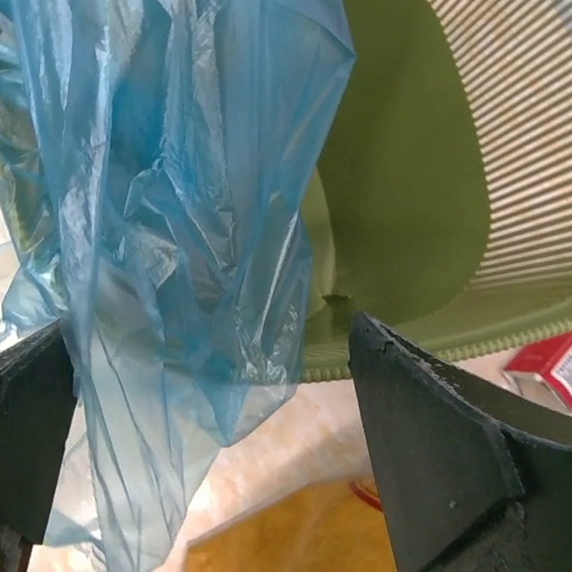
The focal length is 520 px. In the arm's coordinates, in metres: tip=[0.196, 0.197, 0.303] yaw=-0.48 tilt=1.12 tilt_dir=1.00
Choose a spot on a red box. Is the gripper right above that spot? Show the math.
Red box: at (555, 372)
Spot straight below the gripper: (150, 363)
Gap right in the image ≈ 0.334 m
Gap up in the image ≈ -0.005 m
Image right, in the arm's axes = (cos(yaw), sin(yaw)) = (cos(-0.48), sin(-0.48)) = (0.887, -0.462)
Image up, in the arm's axes = (-sin(yaw), cos(yaw)) = (0.462, 0.887)
Move = gap right · image right + gap up · image up = 0.334 · (0.887, -0.462) + (-0.005) · (0.462, 0.887) = (0.294, -0.159) m
Goal = tip + move = (0.196, 0.197) + (0.294, -0.159) = (0.490, 0.038) m
Distance to move = √(0.294² + (-0.159)²) = 0.334 m
Lined up (within 0.02 m)? 0.334 ≥ 0.02, so no
